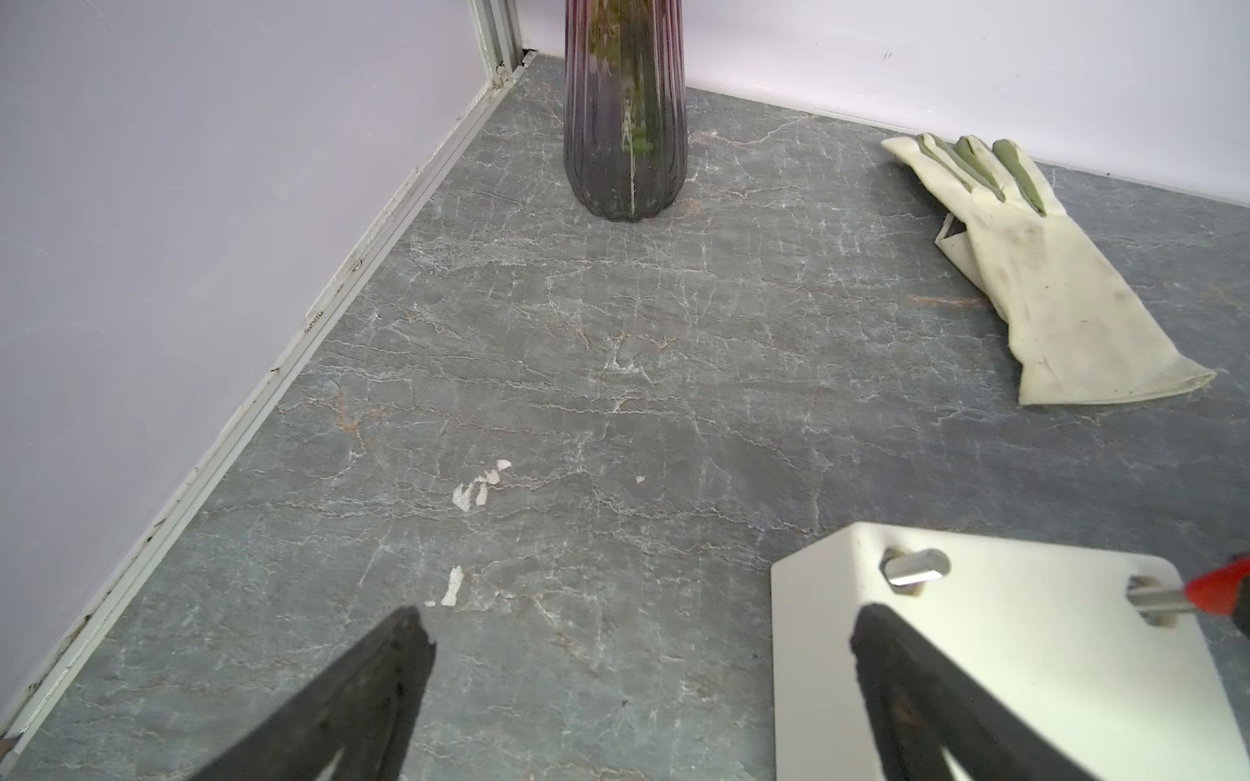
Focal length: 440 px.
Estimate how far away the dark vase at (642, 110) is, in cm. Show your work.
Real size ≈ 9.0 cm
Endpoints: (565, 110), (685, 110)
Apparent size = 685 − 565 = 120 px
Depth = focal length × real size ÷ apparent size = 440 × 9.0 ÷ 120 = 33.0 cm
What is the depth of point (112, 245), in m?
0.24
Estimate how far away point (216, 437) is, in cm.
29.2
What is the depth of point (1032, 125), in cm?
40.8
